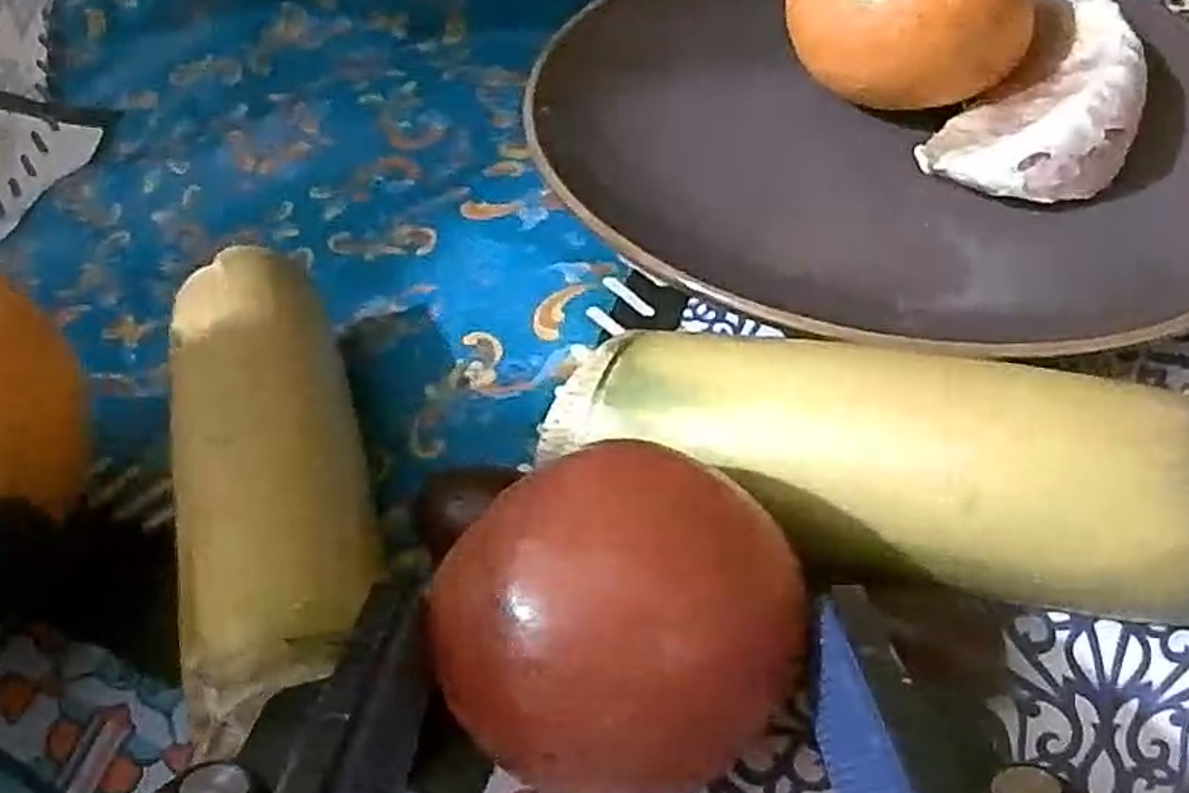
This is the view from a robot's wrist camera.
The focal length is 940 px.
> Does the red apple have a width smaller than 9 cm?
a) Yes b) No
a)
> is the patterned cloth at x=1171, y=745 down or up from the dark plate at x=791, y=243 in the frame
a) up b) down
b)
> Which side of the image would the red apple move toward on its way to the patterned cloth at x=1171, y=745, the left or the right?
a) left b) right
b)
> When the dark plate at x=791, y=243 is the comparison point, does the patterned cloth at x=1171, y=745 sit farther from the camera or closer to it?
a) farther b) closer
b)
